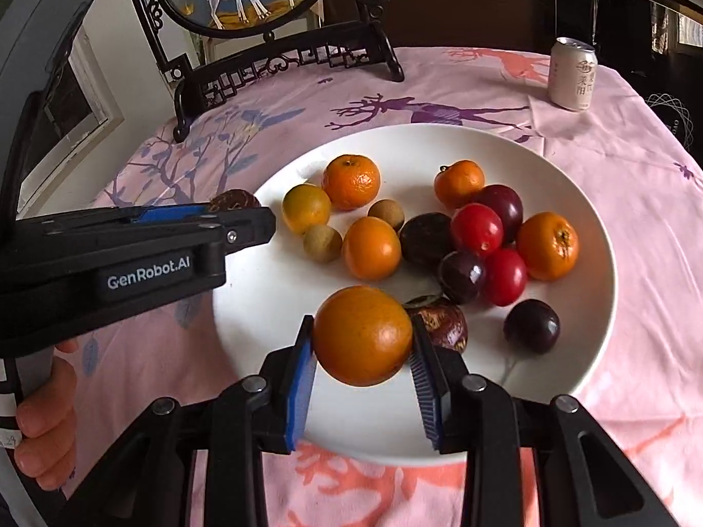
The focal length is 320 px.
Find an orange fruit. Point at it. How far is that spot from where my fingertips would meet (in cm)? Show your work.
Where the fingertips would meet: at (367, 331), depth ~ 12.9 cm
Orange fruit: at (362, 330), depth ~ 10.1 cm
Forward = object depth - fingertip depth = 10.1 - 12.9 = -2.8 cm
Right of the fingertips ~ -0.2 cm
Down from the fingertips ~ -0.9 cm
Distance = sqrt(forward**2 + right**2 + down**2) = sqrt((-2.8)**2 + (-0.2)**2 + (-0.9)**2) = 2.9 cm
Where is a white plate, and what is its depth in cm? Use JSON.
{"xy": [273, 286], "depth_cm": 20.6}
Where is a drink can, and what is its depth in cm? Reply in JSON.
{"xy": [573, 66], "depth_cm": 27.4}
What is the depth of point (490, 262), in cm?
16.2
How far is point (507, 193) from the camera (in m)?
0.181
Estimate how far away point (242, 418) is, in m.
0.063
